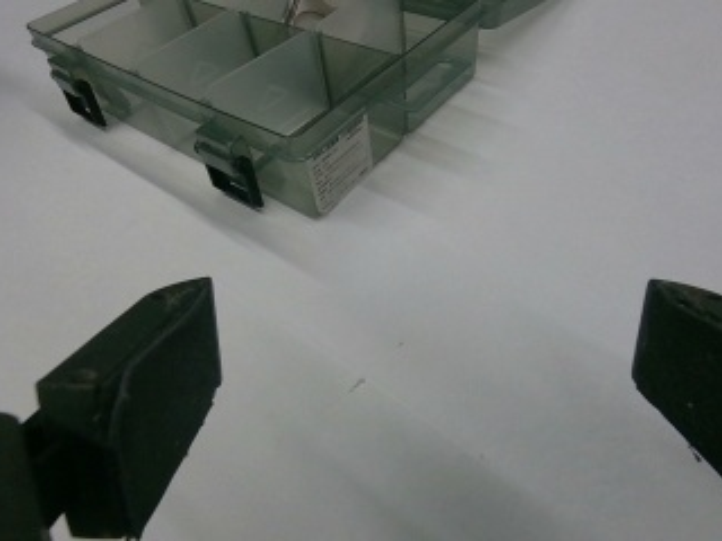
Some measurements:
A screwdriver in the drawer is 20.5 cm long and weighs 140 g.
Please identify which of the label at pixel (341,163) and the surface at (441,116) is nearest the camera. the label at pixel (341,163)
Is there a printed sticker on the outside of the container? Yes, there is.
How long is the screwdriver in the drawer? The screwdriver is 20.5 cm long.
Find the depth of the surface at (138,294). 186 millimetres
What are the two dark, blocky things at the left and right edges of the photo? Gripper fingers
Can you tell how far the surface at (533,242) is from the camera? 177 millimetres
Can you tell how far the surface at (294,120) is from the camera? 229 millimetres
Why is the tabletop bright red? The tabletop isn't red; it is white.
